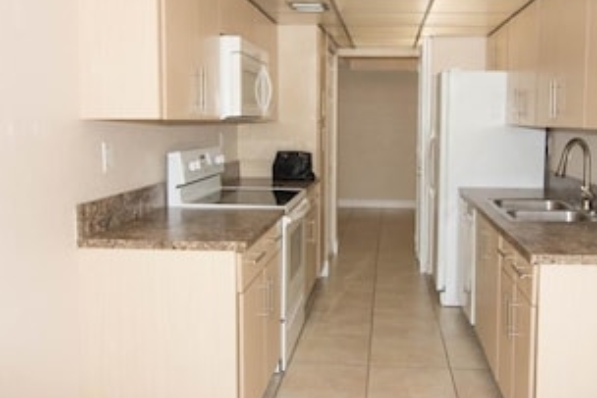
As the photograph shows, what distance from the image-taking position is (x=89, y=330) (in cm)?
243

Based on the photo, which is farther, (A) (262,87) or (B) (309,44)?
(B) (309,44)

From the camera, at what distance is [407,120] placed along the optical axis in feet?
30.6

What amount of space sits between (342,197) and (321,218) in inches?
183

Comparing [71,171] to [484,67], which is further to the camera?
[484,67]

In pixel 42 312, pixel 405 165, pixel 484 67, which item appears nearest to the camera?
pixel 42 312

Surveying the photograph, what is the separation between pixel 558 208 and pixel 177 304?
7.75 feet

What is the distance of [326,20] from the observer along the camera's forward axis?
14.8 ft

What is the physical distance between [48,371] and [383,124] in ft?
25.4

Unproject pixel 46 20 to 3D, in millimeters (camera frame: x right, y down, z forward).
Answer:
(-889, -642, 2159)

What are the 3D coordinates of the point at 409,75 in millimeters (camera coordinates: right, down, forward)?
(1842, -2032, 9271)

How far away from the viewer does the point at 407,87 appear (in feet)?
30.4

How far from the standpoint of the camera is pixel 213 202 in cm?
347

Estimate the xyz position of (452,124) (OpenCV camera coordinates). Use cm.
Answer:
(116, -56, 421)

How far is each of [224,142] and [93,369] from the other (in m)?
2.52

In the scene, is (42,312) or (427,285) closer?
(42,312)

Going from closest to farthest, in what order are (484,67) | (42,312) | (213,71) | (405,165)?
(42,312) < (213,71) < (484,67) < (405,165)

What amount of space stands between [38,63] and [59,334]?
3.26 ft

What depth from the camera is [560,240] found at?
2281mm

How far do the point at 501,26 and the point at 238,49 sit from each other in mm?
2227

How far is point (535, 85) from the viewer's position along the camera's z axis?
3.26 m

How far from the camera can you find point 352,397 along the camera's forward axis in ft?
9.74

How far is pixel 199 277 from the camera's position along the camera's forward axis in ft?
7.69
